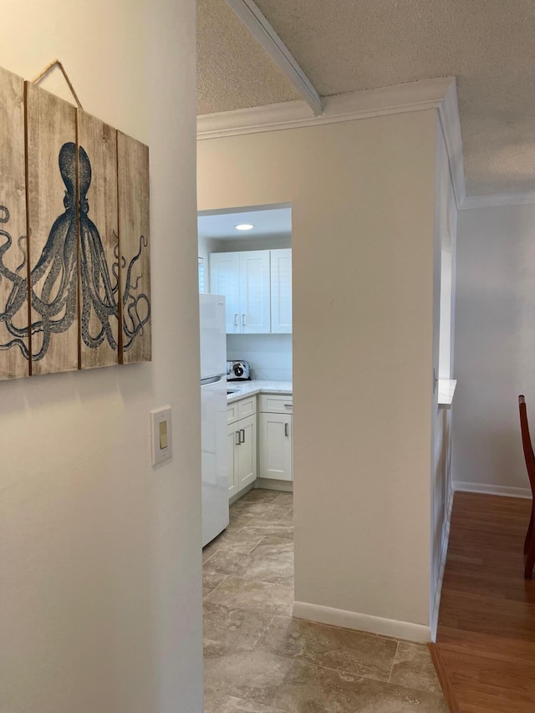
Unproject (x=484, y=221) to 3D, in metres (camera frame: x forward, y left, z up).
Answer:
(4.37, -1.80, 1.13)

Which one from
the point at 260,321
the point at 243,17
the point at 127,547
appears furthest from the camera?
the point at 260,321

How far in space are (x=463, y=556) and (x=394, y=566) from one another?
1112mm

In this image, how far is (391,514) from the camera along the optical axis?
244 centimetres

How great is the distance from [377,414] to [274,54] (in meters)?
1.54

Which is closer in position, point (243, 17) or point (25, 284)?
point (25, 284)

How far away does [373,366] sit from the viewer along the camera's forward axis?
243 centimetres

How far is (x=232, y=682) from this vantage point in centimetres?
214

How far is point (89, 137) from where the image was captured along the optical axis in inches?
34.2

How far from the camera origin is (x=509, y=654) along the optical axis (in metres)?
2.32

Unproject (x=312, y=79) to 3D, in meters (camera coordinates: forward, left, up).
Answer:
(2.17, -0.19, 1.14)

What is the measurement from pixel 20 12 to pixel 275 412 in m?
4.03

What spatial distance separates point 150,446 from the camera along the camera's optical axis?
1.11 m

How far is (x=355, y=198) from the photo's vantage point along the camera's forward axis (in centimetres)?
241

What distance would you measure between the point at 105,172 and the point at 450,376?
3.79m

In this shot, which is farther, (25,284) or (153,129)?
(153,129)

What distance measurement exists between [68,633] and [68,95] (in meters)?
0.89

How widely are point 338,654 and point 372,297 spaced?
1.60 metres

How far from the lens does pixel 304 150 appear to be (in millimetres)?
2469

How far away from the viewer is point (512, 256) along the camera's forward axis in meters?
4.32

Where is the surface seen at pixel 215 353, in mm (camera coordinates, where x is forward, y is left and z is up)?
(3594, 357, 17)

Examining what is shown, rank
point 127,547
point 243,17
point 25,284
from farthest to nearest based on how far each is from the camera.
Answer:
1. point 243,17
2. point 127,547
3. point 25,284
